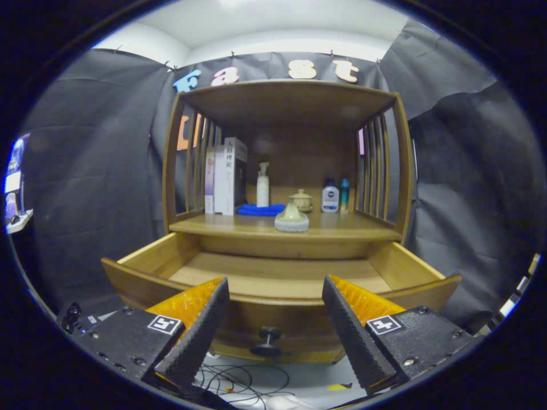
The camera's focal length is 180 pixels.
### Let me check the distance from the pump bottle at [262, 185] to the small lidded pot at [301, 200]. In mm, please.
147 mm

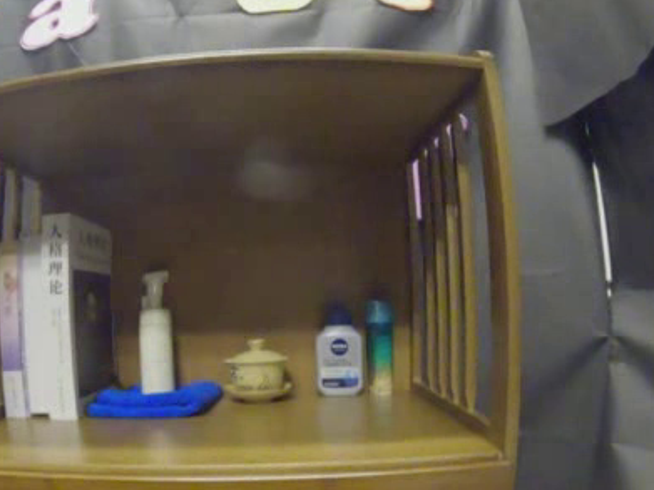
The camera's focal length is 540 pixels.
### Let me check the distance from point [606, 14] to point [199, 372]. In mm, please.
1082 mm

